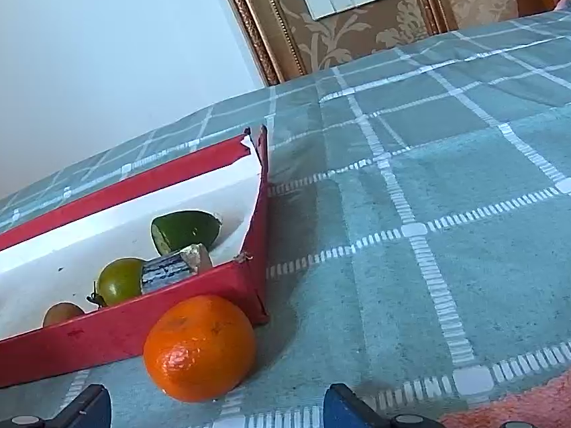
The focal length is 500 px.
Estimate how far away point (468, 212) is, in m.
0.233
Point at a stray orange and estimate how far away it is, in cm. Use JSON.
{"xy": [202, 347], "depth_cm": 18.7}
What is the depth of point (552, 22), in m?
0.482
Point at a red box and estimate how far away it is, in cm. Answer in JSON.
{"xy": [1, 283], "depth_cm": 42.5}
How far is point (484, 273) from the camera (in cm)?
19.2
